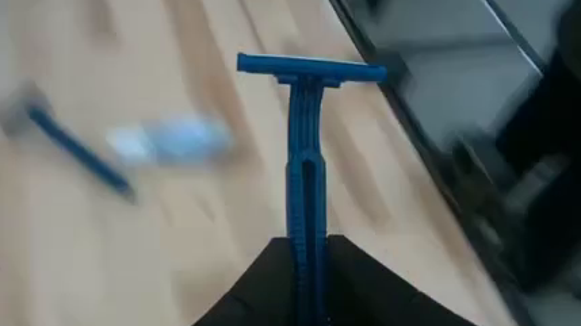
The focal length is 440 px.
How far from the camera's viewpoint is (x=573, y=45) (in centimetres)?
68.6

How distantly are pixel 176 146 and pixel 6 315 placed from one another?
162mm

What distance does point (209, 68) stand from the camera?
1.317 ft

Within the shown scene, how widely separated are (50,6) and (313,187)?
1.320 ft

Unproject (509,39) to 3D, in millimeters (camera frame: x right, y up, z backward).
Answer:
(981, 552, -2012)

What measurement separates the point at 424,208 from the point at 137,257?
0.230 m

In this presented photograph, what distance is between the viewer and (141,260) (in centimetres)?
29.2

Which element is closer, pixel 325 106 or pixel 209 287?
pixel 209 287

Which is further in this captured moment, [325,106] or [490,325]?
[325,106]

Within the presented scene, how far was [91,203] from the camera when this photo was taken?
30.7 centimetres

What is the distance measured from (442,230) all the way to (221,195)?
181mm

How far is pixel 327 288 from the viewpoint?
0.092 meters

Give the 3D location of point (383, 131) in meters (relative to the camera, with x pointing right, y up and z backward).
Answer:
(0.085, 0.028, -0.406)

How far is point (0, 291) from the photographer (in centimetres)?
26.3

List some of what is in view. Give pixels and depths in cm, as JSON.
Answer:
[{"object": "blue razor", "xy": [302, 154], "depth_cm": 10.9}]

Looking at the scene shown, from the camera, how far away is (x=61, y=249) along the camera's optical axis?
0.285 m

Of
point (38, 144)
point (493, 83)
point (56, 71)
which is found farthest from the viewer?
point (493, 83)

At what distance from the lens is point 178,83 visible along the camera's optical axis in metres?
0.383
